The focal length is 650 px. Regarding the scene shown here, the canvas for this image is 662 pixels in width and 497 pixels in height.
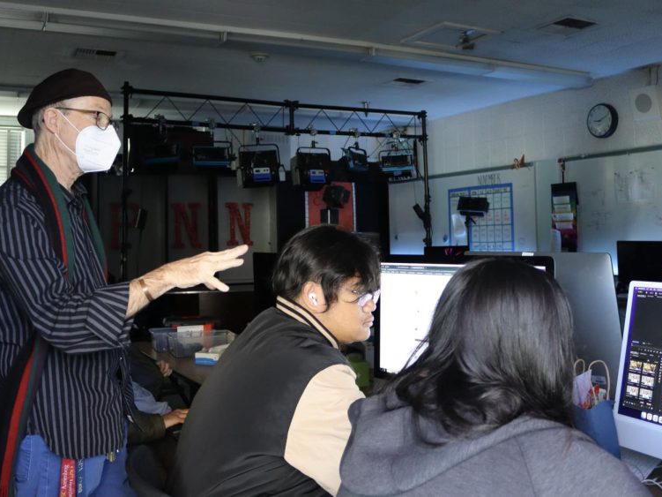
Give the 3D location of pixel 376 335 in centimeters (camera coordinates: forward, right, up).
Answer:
(202, 14, -27)

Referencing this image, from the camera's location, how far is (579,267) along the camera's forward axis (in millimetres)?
1976

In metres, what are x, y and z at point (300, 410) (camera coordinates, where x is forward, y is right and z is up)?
(1.20, -0.06, -0.30)

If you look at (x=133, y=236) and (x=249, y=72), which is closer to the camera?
(x=249, y=72)

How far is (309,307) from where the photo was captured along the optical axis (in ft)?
4.94

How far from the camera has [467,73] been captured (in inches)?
266

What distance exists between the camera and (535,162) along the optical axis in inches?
306

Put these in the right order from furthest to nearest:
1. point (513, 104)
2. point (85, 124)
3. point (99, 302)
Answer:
point (513, 104), point (85, 124), point (99, 302)

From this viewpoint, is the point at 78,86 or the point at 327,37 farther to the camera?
the point at 327,37

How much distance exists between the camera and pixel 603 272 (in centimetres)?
192

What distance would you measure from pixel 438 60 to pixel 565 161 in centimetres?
216

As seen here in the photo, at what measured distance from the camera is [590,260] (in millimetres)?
1954

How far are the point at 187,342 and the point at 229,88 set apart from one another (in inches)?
194

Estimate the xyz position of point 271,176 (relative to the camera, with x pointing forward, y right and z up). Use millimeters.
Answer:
(7985, -737, 877)

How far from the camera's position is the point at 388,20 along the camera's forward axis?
5263mm

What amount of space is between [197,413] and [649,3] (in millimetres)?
4810

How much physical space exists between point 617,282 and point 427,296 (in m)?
5.08

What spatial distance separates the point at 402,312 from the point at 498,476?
45.5 inches

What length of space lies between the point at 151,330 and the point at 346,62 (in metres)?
3.81

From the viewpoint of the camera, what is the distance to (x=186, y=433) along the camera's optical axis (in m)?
1.38

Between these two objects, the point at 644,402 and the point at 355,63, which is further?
the point at 355,63

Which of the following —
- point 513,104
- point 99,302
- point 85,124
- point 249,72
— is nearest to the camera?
point 99,302

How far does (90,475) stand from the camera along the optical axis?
1.52 m
